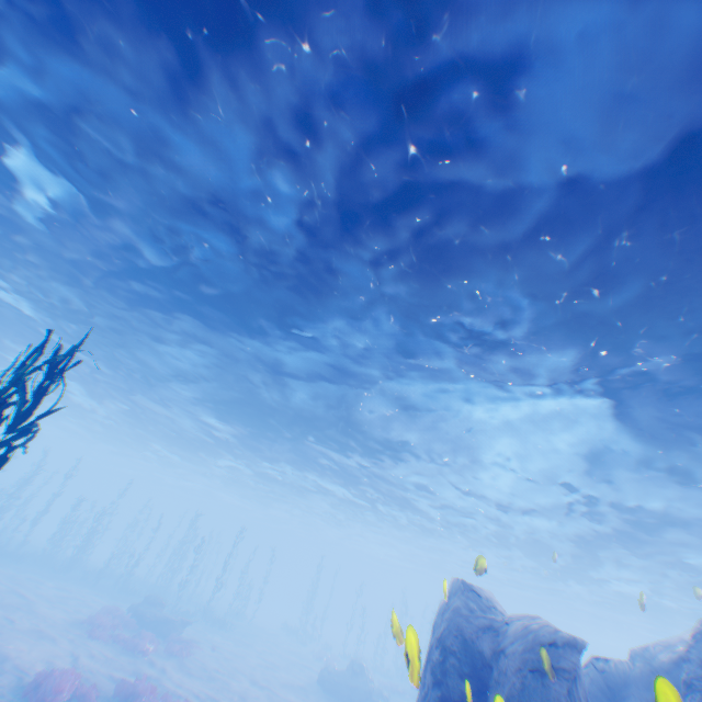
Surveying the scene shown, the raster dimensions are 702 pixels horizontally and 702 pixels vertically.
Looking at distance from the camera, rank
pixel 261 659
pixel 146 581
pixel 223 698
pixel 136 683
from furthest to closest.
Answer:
1. pixel 146 581
2. pixel 261 659
3. pixel 223 698
4. pixel 136 683

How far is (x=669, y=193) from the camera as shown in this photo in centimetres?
600

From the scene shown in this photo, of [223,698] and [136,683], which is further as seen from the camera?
[223,698]

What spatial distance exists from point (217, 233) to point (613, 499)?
20.1m

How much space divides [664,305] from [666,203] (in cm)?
261

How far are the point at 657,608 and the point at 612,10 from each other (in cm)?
4618

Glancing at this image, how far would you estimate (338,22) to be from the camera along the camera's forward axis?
5.46m

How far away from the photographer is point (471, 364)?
11352mm

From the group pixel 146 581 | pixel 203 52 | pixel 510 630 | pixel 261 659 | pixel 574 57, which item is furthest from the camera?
pixel 146 581

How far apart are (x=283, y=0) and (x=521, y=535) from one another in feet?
102

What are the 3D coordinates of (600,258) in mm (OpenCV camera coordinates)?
(5165, -1919, 7266)

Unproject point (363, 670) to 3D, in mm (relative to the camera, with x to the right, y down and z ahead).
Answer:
(883, 22389, 24578)

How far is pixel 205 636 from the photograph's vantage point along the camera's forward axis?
87.6ft

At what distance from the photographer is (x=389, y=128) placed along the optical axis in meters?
6.46

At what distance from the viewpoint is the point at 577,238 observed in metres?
7.07

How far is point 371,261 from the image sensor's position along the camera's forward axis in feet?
29.9

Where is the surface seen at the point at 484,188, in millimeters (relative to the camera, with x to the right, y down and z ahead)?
(2588, -3163, 6816)

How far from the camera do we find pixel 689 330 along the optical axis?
316 inches

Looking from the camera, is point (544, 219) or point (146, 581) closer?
point (544, 219)

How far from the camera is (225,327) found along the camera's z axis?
1404 cm

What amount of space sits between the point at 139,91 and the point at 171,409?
75.4 ft

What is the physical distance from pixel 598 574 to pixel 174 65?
39.5 metres

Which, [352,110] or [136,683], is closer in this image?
[352,110]
